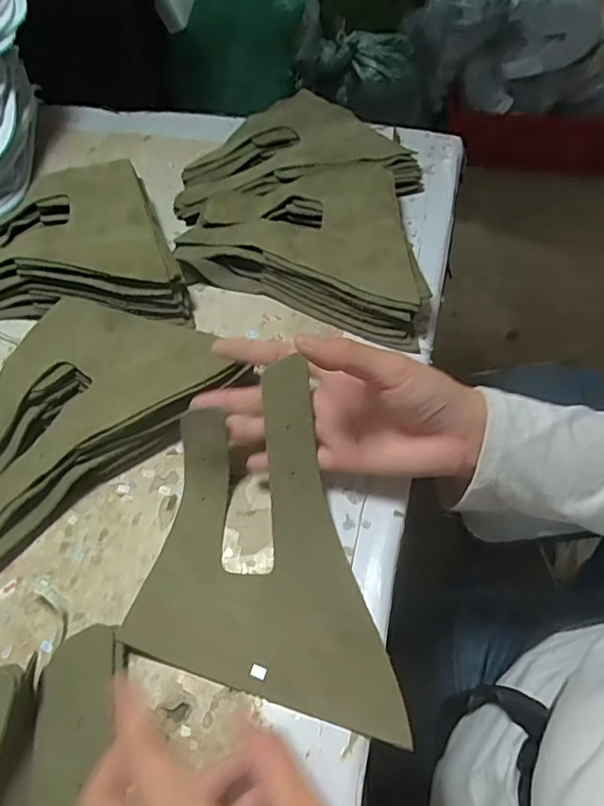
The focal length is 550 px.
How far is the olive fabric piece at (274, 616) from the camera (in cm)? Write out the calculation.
Endpoints: (288, 355), (401, 748)
Real size ≈ 23.3 cm
Size in the image = √((401 - 288)² + (748 - 355)²) = 409 px
Distance = focal length × real size / size in the image = 550 × 23.3 / 409 = 31.3 cm
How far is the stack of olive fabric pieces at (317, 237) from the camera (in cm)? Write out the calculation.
Endpoints: (173, 206), (430, 290)
Real size ≈ 23.9 cm
Size in the image = √((430 - 173)² + (290 - 206)²) = 270 px
Distance = focal length × real size / size in the image = 550 × 23.9 / 270 = 48.7 cm
